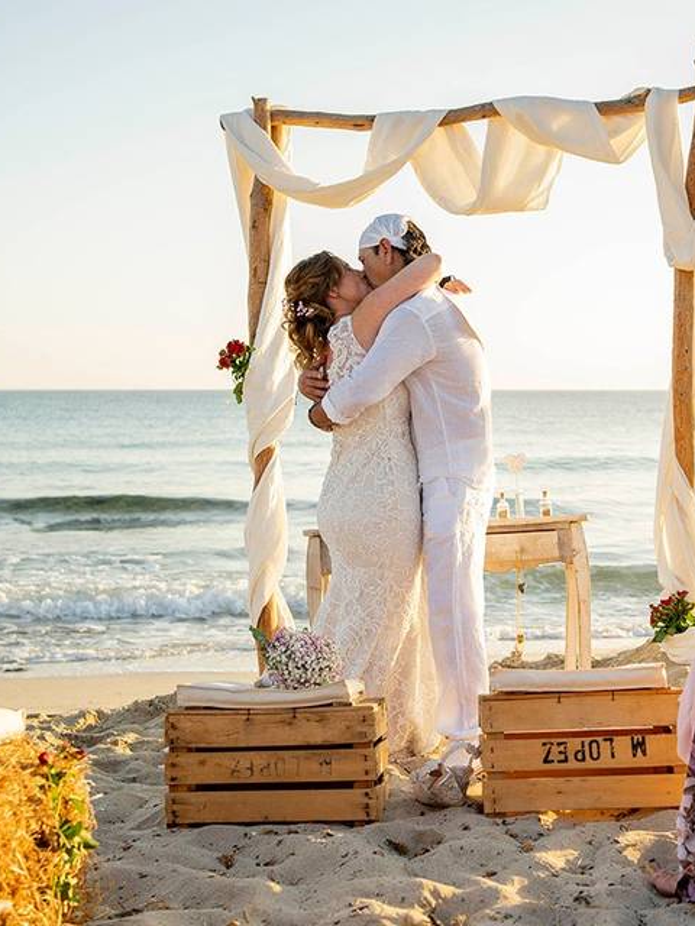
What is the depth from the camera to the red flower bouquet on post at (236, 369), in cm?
665.6
